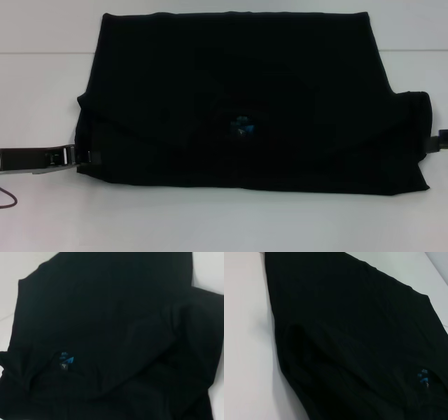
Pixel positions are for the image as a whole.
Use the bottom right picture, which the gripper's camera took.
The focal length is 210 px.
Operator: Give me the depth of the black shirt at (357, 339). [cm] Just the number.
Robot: 31.9
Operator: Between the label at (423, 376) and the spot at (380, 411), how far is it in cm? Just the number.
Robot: 15.8
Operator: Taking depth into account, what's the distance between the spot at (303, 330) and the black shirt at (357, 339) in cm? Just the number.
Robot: 9.8
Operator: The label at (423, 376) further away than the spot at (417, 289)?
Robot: No
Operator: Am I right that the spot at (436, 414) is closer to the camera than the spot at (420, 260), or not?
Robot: Yes
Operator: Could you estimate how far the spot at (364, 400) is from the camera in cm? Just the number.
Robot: 24.2
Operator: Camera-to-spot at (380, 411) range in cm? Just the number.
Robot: 25.6
